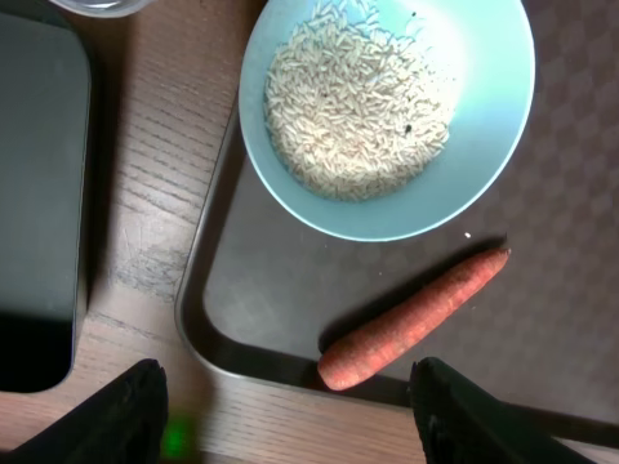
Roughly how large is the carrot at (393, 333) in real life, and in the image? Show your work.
Real size ≈ 12.6 cm
Edges: (323, 378), (506, 262)
Size in pixels = √((506 - 323)² + (378 - 262)²) = 217 px
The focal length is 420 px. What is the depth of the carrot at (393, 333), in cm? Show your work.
Depth = focal length · real size / size in pixels = 420 · 12.6 / 217 = 24.4 cm
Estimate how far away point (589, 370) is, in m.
0.299
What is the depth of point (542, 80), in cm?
21.6
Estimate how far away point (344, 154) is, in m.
0.198
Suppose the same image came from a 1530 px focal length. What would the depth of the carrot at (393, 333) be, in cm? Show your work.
Depth = focal length · real size / size in pixels = 1530 · 12.6 / 217 = 88.8 cm
